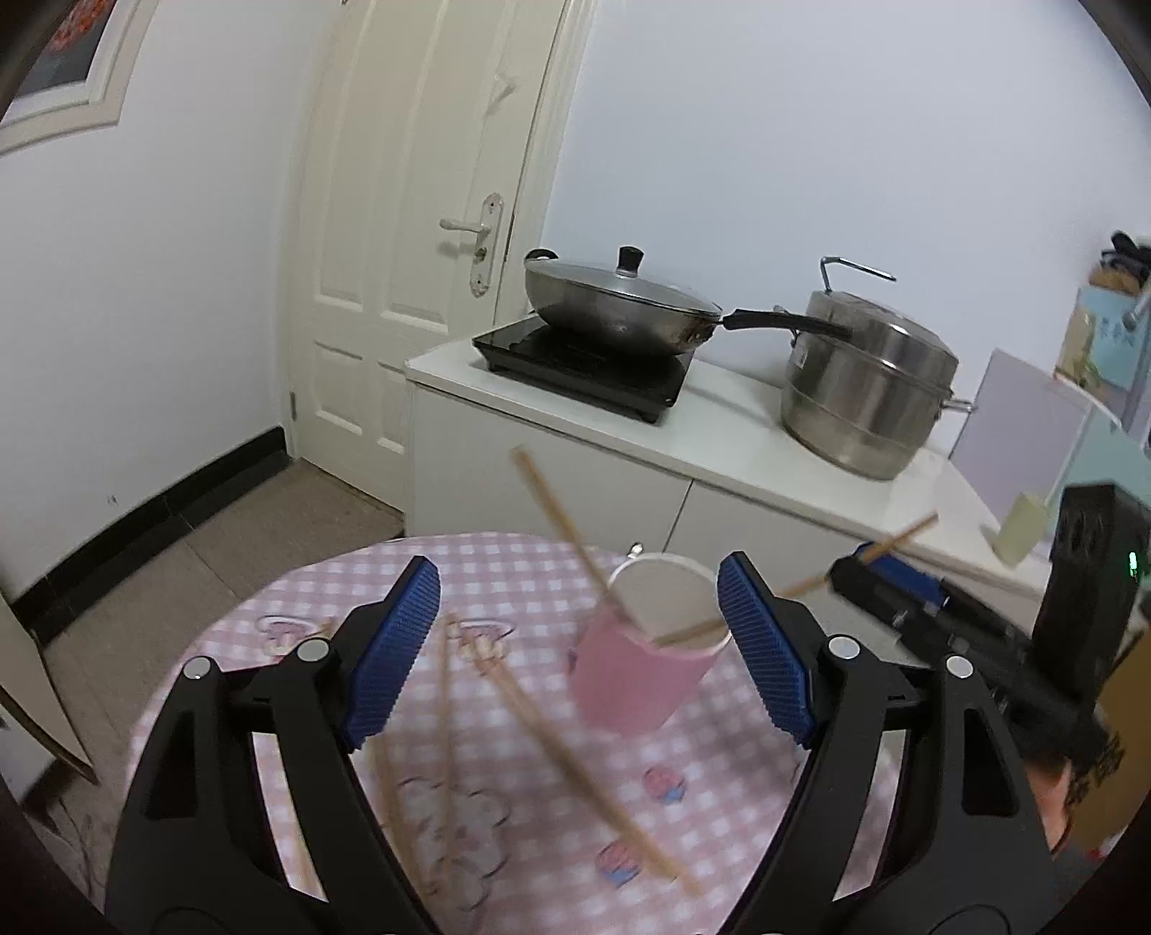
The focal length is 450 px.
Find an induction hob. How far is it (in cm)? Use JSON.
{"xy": [583, 360], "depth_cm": 60.9}
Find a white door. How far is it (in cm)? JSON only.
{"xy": [425, 238], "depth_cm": 101.7}
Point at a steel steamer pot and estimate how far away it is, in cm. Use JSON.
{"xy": [871, 389], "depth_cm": 52.4}
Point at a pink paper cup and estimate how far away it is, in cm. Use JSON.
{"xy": [641, 662], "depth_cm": 21.7}
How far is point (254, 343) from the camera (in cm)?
123.8
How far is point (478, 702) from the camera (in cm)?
26.3
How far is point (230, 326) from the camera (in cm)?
111.4
